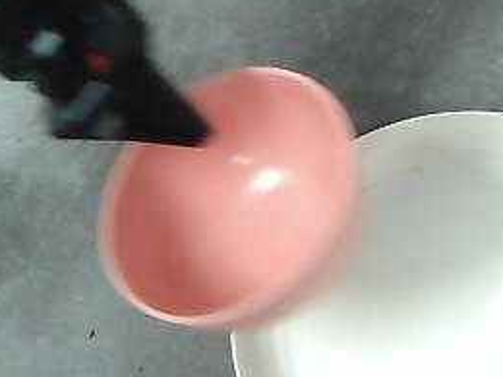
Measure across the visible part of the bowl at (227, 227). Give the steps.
Physical size ≈ 13.1 cm
Edge pixels: (125, 297), (344, 106)
Size in pixels = √((344 - 125)² + (297 - 106)²) = 291 px
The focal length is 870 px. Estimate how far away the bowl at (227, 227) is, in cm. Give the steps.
Distance = focal length · physical size / size in pixels = 870 · 13.1 / 291 = 39.2 cm
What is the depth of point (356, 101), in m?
0.504
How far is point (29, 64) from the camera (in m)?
0.357
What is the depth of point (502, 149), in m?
0.433
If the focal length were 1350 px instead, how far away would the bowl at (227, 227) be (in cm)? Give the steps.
Distance = focal length · physical size / size in pixels = 1350 · 13.1 / 291 = 60.8 cm
